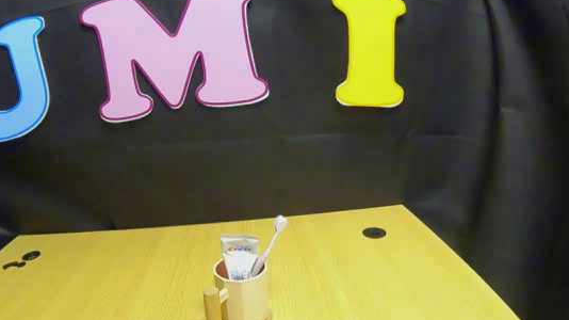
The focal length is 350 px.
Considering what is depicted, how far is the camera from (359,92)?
754 mm

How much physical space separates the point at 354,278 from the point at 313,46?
529 mm

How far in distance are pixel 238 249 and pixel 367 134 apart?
0.481 m

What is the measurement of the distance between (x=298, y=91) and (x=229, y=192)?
31.1cm

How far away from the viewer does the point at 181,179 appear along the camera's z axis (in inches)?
30.02

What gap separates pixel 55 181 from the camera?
0.696 m

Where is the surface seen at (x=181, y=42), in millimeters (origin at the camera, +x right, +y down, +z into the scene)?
(-193, -280, 647)

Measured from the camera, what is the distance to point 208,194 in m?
0.796

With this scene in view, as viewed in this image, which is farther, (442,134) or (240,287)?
(442,134)

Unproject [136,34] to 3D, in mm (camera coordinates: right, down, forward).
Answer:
(-280, -304, 618)

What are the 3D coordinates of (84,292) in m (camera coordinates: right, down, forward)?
(-0.376, 0.289, 0.531)

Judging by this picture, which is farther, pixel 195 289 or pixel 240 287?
pixel 195 289

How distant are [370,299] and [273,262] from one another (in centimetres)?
21.5

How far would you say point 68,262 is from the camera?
2.090ft

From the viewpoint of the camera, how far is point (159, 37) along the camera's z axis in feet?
2.076

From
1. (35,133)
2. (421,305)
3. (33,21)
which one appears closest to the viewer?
(421,305)

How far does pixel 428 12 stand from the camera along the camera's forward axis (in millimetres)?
718

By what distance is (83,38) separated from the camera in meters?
0.593

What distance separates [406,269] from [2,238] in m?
1.051

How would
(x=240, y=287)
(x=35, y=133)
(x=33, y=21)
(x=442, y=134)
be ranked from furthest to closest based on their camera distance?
(x=442, y=134) > (x=35, y=133) > (x=33, y=21) > (x=240, y=287)

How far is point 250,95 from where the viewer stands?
0.716 metres

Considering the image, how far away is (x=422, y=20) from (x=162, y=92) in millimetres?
640
